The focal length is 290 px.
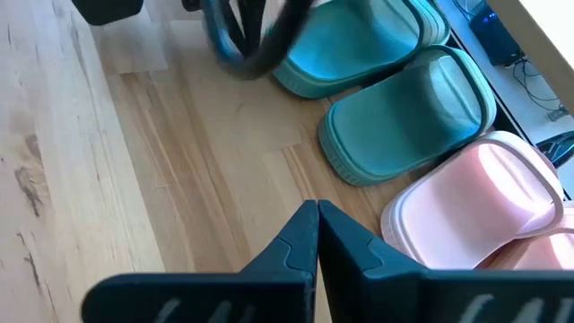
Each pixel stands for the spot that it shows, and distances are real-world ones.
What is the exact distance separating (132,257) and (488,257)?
0.902ft

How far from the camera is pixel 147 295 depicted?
3.5 centimetres

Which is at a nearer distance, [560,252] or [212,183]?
[212,183]

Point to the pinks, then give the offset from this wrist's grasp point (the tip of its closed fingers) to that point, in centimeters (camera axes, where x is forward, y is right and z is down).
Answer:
(481, 202), offset (15.2, 16.1, 1.7)

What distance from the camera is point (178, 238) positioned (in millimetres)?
180

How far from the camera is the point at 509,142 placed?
0.264 metres

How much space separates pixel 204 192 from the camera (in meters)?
0.198

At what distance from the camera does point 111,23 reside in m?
0.222

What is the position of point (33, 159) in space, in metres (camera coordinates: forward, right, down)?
(0.167, -0.151, -0.003)

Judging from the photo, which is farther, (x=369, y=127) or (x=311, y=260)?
(x=369, y=127)

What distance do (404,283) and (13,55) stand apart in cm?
25.9

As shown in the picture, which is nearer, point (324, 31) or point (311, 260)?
point (311, 260)

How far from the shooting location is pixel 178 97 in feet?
0.719

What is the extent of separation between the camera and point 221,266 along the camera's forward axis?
184 millimetres

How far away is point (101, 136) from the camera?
7.35 inches

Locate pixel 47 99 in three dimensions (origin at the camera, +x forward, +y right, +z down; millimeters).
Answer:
(183, -157, -41)

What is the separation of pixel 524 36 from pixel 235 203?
200 mm

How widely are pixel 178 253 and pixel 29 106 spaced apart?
130 millimetres
